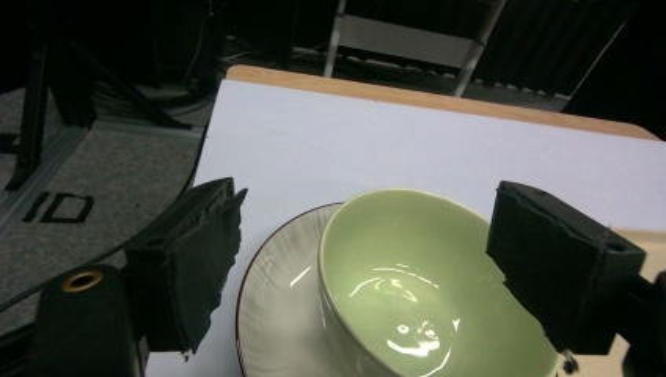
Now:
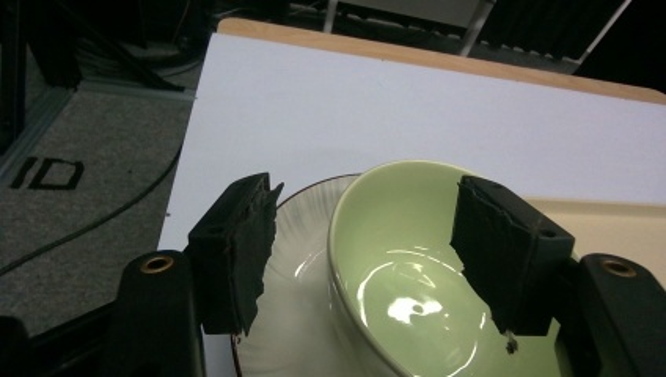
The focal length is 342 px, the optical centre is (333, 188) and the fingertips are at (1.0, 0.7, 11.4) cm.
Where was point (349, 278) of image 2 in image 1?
[338, 291]
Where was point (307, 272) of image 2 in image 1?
[302, 286]
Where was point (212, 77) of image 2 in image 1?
[222, 118]
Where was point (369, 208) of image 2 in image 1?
[356, 228]
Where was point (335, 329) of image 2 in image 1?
[327, 336]
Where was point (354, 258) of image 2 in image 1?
[342, 273]
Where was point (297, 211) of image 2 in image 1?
[295, 233]
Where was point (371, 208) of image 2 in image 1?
[358, 228]
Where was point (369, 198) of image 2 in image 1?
[359, 219]
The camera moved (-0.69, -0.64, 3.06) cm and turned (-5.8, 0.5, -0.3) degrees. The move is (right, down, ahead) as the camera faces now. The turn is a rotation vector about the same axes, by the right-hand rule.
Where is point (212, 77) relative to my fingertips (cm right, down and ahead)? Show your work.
Same point in image 1: (222, 118)
Lens distortion: small
With the camera's turn undone = (222, 118) rotated by (5.8, -0.5, 0.3) degrees = (216, 80)
Parallax in x = 216 - 212 = 4 px, too small to triangulate
Estimated depth ≈ 31.7 cm
Right of the camera = (x - centre x) · depth / focal length = (212 - 333) · 31.7 / 342 = -11.2 cm
Down from the camera = (y - centre y) · depth / focal length = (77 - 188) · 31.7 / 342 = -10.3 cm
Offset = (right, down, depth) - fingertips = (-11.2, -10.3, 31.7) - (1.0, 0.7, 11.4) = (-12.2, -11.0, 20.3) cm
Is that point where the fingertips would close? no
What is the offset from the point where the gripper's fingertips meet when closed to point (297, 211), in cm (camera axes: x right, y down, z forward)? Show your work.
Same point in image 1: (295, 233)
Lens distortion: small
With the camera's turn undone = (295, 233) rotated by (5.8, -0.5, 0.3) degrees = (292, 198)
Parallax in y = 198 - 211 = -13 px
Pixels from centre = 198 - 188 = 10 px
Depth = (focal length · move down - pixels from centre · move ahead) / parallax = (342 · (-0.64) - 10 · 3.06) / (-13) = (-218.88 - 30.6) / (-13) = -249.48 / (-13) = 19.2 cm
Right of the camera = (x - centre x) · depth / focal length = (297 - 333) · 19.2 / 342 = -2.0 cm
Down from the camera = (y - centre y) · depth / focal length = (211 - 188) · 19.2 / 342 = 1.3 cm
Offset = (right, down, depth) - fingertips = (-2.0, 1.3, 19.2) - (1.0, 0.7, 11.4) = (-3.0, 0.6, 7.8) cm
Is that point where the fingertips would close? no
